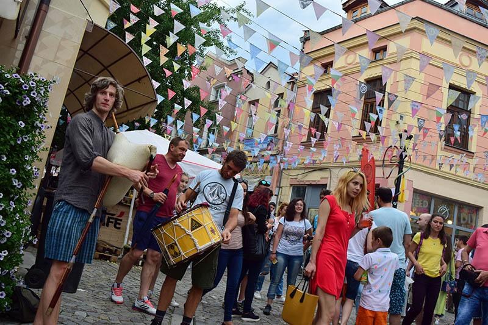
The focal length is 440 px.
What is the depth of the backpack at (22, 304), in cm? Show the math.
Edge pixels: (28, 288), (19, 322)
Real size ~ 30.1 cm
Size in pixels = sqrt((28 - 19)**2 + (322 - 288)**2) = 35 px
Distance from the camera = focal length * real size / size in pixels = 440 * 30.1 / 35 = 378.4 cm
